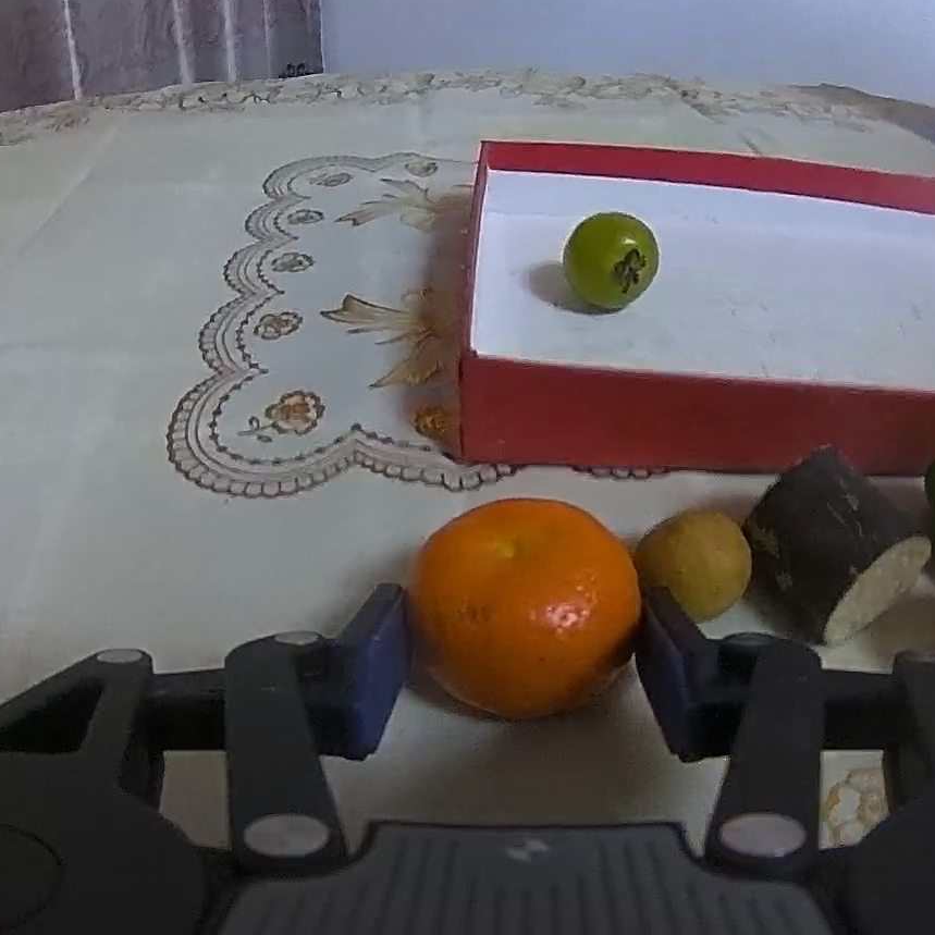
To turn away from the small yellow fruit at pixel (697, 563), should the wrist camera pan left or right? left
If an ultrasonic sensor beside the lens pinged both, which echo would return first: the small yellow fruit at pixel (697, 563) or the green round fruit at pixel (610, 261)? the small yellow fruit
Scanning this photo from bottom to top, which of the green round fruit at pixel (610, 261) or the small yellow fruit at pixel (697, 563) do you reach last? the green round fruit
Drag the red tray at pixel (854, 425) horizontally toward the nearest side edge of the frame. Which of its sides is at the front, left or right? right
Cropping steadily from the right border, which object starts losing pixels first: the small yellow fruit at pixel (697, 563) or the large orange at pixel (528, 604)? the small yellow fruit
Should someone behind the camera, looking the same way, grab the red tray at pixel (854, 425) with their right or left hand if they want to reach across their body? left
